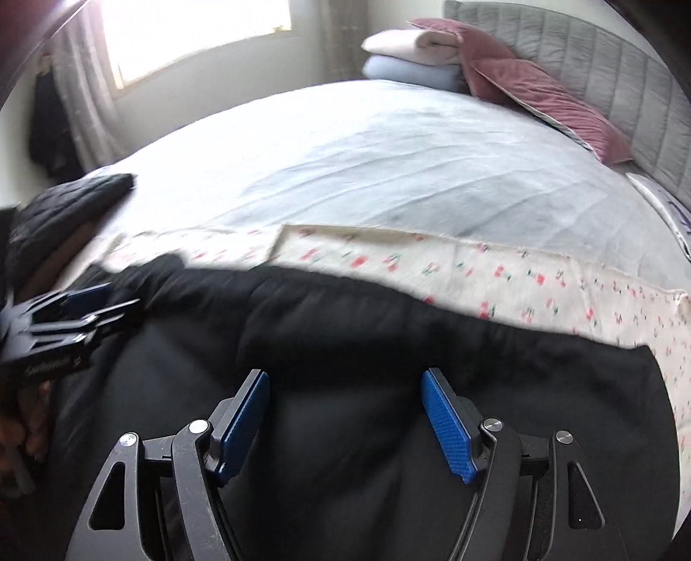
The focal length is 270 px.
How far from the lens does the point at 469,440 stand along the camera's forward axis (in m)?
0.06

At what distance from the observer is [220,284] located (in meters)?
0.14

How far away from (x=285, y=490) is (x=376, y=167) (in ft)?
1.09

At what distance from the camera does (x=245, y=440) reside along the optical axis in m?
0.08

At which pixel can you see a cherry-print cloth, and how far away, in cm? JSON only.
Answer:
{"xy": [518, 276], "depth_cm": 18.3}

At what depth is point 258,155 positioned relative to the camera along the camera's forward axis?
37.1 cm

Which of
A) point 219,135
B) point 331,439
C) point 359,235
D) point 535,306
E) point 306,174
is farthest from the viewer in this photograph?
point 219,135

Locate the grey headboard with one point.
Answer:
(604, 55)

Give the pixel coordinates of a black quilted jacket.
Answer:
[56,212]

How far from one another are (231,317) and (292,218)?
14.2 centimetres

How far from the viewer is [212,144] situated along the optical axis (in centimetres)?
46.4

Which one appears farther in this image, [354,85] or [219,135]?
[354,85]

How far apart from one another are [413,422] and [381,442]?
0.058ft

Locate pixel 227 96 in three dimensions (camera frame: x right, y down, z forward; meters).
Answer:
(-0.889, -1.529, 1.402)

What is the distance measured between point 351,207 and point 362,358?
0.18m

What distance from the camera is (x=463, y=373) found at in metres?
0.12

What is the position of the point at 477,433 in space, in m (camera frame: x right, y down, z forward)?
(0.040, 0.040, 0.067)

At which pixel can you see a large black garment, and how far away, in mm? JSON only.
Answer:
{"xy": [346, 327], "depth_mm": 117}

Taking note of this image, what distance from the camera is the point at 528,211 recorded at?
239 millimetres

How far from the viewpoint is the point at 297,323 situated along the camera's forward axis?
121 mm

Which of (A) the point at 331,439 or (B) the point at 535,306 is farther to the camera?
(B) the point at 535,306
